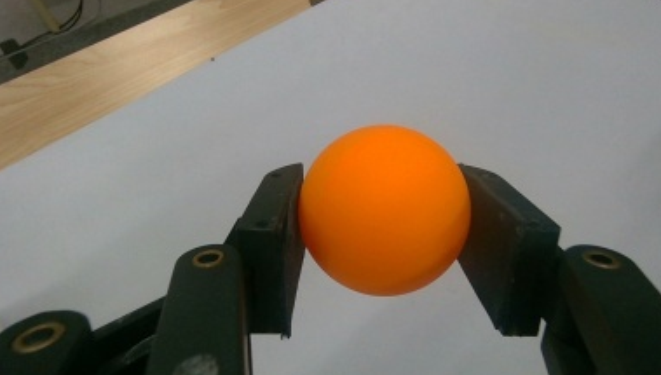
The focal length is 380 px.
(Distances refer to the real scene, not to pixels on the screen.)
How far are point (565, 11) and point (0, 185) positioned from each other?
1.602 feet

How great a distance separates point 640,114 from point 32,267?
44.7 cm

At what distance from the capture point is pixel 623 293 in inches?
2.39

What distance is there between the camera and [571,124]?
0.292 m

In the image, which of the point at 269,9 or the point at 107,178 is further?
the point at 269,9

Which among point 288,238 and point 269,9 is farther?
point 269,9

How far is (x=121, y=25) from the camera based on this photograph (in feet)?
4.408

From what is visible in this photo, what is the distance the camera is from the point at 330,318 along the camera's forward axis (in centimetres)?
21.3

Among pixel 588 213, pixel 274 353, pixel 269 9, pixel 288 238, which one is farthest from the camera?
pixel 269 9

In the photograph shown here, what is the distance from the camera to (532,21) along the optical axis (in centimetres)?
35.2

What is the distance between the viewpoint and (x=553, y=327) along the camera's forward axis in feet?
0.238

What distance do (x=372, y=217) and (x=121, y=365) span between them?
5.3 cm

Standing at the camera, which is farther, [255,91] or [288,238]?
[255,91]

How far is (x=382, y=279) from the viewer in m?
0.085

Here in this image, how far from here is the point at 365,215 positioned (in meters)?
0.082

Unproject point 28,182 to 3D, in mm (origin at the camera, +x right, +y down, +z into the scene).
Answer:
(-196, -3, 248)

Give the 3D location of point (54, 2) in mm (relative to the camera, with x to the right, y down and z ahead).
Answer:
(-941, -632, 1302)

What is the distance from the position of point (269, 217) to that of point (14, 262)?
0.742 ft

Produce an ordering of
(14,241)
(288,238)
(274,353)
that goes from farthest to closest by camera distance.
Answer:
(14,241), (274,353), (288,238)

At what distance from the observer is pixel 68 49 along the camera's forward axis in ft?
4.196

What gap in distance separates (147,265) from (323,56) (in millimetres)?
207

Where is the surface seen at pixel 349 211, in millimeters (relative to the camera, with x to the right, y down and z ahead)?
(4, 5, 84)

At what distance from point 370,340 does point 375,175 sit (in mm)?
152
